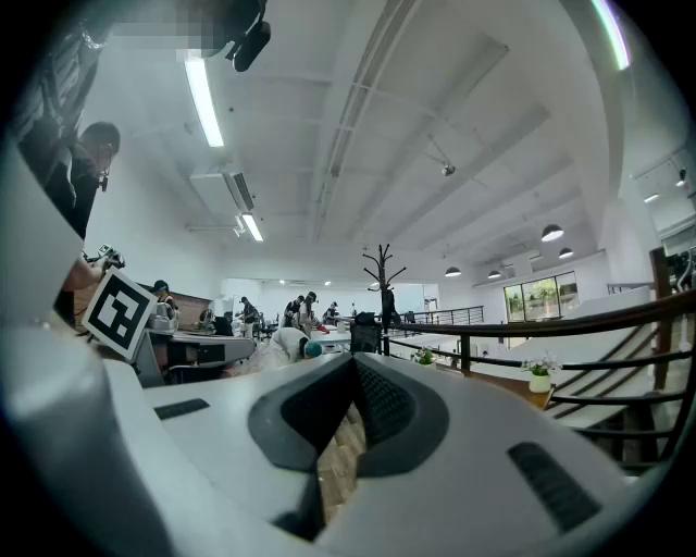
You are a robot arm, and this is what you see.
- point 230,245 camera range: 4.467 m
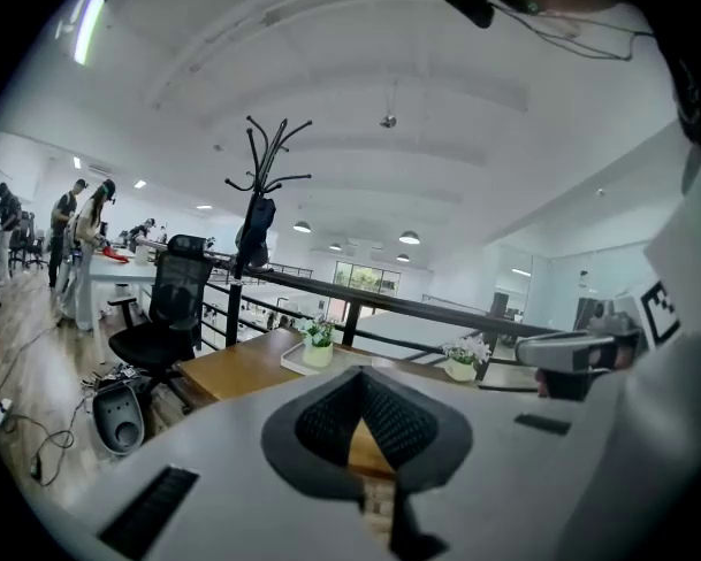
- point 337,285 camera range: 0.976 m
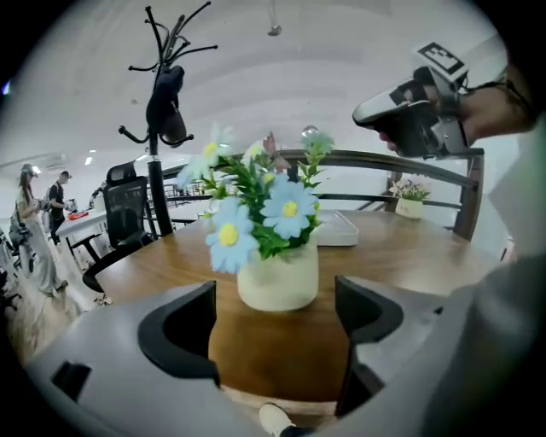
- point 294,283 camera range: 0.125 m
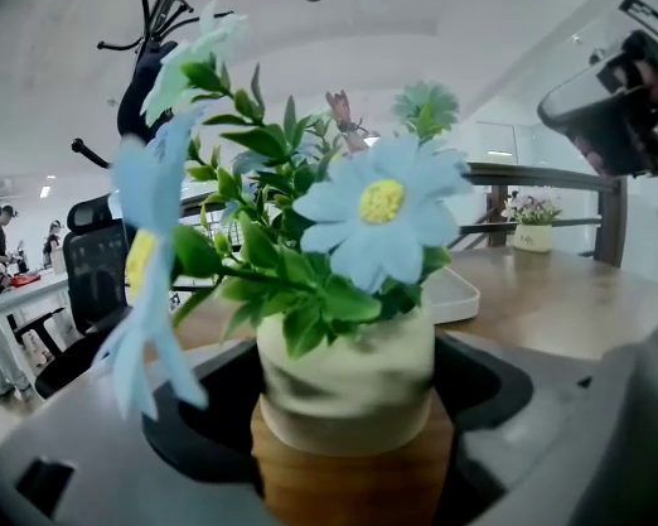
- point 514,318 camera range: 0.184 m
